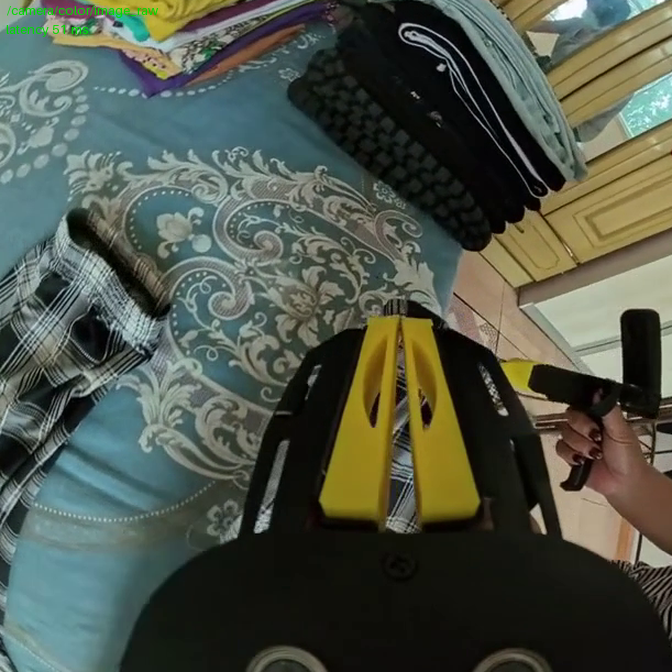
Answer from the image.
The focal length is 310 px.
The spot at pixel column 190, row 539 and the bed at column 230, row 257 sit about 32.5 centimeters from each other.
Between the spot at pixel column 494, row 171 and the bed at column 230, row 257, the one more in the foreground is the bed at column 230, row 257.
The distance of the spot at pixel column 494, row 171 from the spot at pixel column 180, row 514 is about 67.9 centimeters.
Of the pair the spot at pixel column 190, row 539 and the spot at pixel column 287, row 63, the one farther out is the spot at pixel column 287, row 63.
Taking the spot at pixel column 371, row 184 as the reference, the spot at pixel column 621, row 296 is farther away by 78.6 centimeters.
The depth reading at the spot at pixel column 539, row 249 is 145.5 centimeters.
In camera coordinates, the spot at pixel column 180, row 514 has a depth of 28.2 centimeters.
